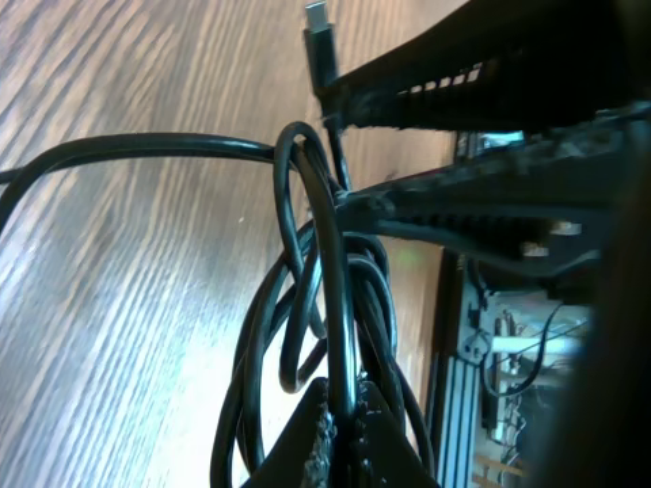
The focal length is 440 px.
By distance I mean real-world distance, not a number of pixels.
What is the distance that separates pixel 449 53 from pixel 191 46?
0.178m

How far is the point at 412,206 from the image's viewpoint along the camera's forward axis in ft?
0.379

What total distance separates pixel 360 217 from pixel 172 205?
142mm

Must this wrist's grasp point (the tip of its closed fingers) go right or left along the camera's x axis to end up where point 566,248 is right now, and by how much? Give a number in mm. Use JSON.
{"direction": "right", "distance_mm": 64}

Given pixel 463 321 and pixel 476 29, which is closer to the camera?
pixel 476 29

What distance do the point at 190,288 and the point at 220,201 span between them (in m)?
0.052

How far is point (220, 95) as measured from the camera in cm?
26.0

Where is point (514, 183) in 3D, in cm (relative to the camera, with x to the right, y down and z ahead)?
(4.5, -1.4, 10.1)

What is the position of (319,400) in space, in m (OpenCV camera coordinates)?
(-0.001, 0.028, 0.080)

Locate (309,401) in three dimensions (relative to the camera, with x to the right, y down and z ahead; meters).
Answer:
(-0.003, 0.028, 0.080)

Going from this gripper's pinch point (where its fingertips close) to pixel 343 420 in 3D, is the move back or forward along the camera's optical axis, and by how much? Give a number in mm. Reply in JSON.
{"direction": "back", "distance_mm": 19}

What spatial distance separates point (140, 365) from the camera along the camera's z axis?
0.696 ft

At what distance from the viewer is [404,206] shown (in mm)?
117

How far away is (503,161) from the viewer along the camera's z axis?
4.07 inches

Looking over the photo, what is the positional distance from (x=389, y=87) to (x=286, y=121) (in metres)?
0.174

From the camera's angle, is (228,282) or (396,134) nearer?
(228,282)

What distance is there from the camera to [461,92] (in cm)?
14.3

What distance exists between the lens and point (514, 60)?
12.6cm

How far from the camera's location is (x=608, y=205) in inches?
3.67

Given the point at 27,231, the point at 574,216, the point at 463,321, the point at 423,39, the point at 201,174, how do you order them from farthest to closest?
the point at 463,321 > the point at 201,174 > the point at 27,231 > the point at 423,39 > the point at 574,216

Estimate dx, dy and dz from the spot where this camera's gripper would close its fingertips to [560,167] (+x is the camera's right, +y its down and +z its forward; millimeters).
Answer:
(49, -51, 2)

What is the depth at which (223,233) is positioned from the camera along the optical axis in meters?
0.252

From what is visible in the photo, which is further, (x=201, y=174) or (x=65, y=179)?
(x=201, y=174)

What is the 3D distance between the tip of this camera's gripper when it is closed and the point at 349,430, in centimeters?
2.0

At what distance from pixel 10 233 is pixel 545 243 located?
0.648ft

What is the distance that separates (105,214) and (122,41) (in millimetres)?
88

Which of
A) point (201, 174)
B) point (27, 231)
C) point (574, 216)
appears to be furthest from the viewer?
point (201, 174)
